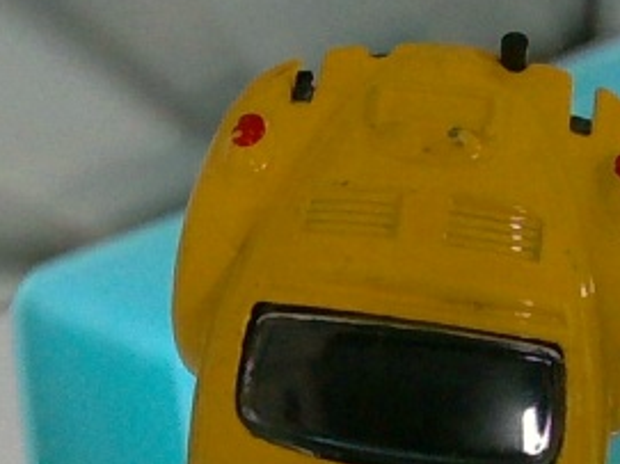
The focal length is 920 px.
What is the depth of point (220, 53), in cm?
30.1
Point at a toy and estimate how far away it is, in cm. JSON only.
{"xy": [424, 280], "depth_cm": 7.7}
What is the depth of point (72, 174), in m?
0.348
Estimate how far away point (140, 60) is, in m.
0.296
